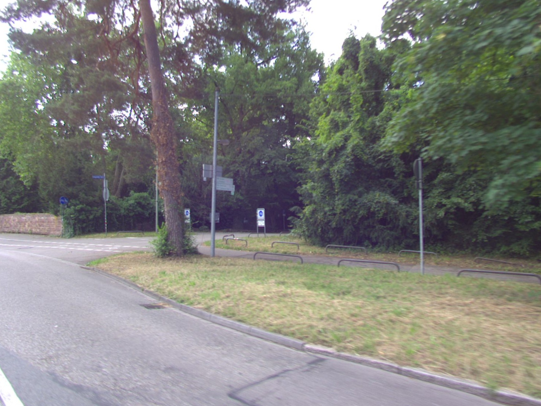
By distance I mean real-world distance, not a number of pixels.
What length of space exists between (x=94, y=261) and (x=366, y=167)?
13.2 m

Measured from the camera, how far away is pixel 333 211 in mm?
18546

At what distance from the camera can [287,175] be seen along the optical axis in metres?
37.7

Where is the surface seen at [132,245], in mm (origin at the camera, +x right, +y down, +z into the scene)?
(-8055, 2408, 21398)

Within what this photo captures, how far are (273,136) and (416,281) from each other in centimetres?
3012

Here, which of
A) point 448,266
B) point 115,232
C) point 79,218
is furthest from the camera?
point 115,232

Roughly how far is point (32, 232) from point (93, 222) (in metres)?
7.09

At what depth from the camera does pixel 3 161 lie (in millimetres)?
35021

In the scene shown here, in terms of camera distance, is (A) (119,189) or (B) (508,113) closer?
(B) (508,113)

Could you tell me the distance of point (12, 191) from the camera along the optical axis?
113 feet

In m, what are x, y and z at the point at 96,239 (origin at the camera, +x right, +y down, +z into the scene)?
(-11.80, 2.42, 24.77)

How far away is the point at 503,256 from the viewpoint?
612 inches

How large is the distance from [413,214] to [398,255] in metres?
1.83

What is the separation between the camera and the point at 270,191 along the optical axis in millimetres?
38703

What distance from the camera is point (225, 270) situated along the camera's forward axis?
10.5 metres

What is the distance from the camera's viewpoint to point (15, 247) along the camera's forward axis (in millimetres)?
21791

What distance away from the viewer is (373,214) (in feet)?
62.9

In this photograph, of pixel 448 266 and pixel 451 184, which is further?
pixel 451 184

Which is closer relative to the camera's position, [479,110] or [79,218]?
[479,110]

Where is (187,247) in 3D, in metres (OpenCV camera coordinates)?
(-3.28, 1.68, 14.60)

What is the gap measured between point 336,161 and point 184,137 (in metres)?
7.93

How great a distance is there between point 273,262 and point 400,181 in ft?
25.6

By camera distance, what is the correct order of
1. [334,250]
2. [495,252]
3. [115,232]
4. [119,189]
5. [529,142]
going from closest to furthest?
[529,142] < [495,252] < [334,250] < [115,232] < [119,189]
